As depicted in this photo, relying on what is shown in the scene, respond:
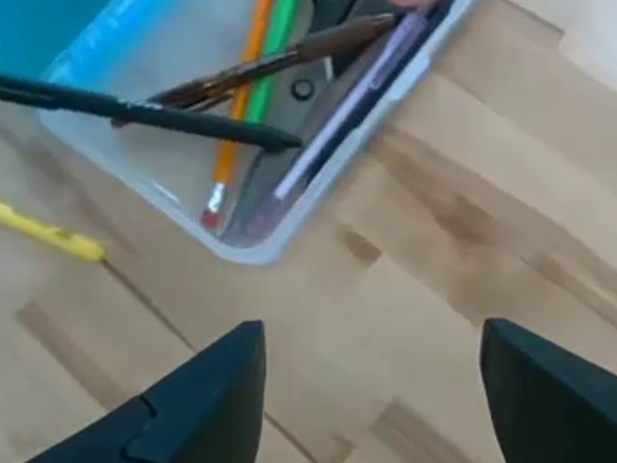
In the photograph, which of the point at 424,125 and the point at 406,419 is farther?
the point at 424,125

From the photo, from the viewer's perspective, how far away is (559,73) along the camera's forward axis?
27.6cm

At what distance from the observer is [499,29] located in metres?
0.288

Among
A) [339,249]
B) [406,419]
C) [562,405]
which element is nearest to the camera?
[562,405]

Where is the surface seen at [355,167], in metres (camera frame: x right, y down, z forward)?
(0.023, -0.030, 0.273)

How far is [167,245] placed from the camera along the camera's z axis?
27.1 cm

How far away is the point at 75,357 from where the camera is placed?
259 mm

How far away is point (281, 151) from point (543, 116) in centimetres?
12.5

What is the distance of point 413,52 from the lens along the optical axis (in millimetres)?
276

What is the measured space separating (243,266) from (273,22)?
0.123 metres

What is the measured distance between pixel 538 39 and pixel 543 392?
0.814 ft

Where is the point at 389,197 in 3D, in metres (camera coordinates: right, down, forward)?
(0.038, -0.015, 0.266)

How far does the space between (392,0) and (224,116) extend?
10.4cm

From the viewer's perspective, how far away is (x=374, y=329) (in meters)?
0.248

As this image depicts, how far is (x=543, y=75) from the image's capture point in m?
0.277

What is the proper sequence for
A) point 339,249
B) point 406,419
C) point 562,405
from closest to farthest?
point 562,405, point 406,419, point 339,249

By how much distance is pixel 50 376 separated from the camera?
25.8 cm

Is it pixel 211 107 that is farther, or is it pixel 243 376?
pixel 211 107

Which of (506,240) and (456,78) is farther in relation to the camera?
(456,78)

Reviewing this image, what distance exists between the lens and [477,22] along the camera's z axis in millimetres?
291

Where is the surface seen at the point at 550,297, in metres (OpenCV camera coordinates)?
(0.104, 0.028, 0.243)

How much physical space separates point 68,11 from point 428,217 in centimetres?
21.7

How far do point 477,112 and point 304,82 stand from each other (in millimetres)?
84
